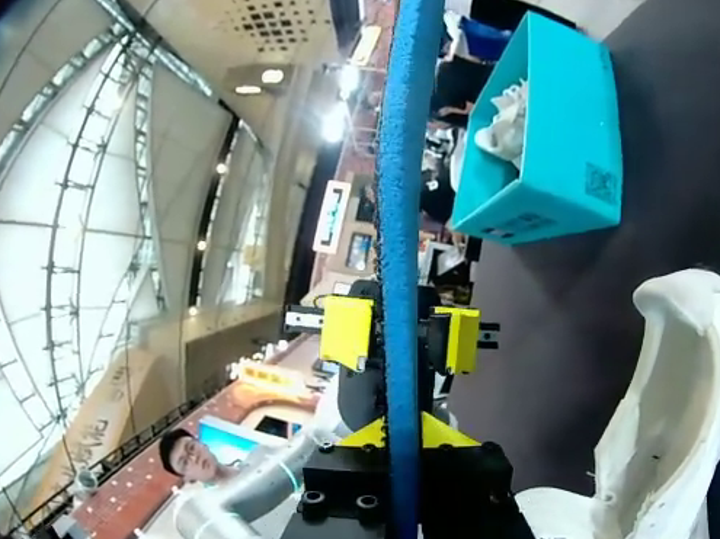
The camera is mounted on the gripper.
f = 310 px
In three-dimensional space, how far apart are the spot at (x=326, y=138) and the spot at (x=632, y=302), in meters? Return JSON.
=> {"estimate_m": 6.763}
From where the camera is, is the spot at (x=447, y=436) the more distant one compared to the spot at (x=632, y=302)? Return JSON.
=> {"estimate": false}
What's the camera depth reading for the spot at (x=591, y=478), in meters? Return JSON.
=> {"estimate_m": 0.193}
